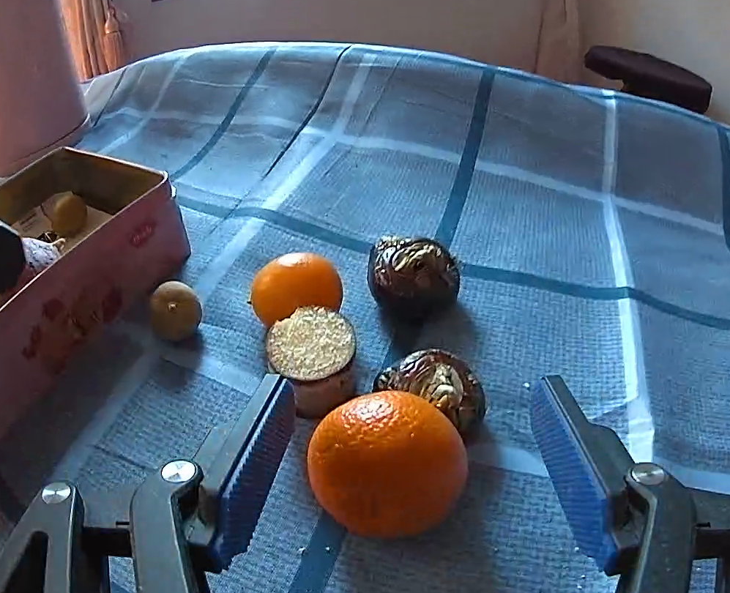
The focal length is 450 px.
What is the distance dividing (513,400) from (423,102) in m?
0.249

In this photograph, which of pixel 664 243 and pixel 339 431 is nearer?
pixel 339 431

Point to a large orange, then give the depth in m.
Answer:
(387, 464), 0.114 m

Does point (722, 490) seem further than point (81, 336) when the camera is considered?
No

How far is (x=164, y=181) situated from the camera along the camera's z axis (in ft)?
0.693

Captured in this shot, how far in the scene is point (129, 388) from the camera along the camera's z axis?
0.176 m

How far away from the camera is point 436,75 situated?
1.088 feet

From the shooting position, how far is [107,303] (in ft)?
0.650

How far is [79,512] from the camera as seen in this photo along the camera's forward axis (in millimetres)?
66

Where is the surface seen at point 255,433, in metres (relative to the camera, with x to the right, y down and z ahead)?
(-0.025, 0.031, 0.095)

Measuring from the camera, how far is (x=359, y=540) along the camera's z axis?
0.134 meters

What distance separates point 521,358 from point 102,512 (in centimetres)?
16.9

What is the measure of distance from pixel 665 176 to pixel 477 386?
0.248 m

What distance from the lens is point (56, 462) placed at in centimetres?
14.6

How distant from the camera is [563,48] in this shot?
1.854 metres

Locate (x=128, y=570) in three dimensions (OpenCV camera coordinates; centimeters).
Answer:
(-8.3, 9.4, 11.7)

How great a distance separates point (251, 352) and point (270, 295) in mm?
27

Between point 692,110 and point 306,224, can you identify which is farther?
point 692,110
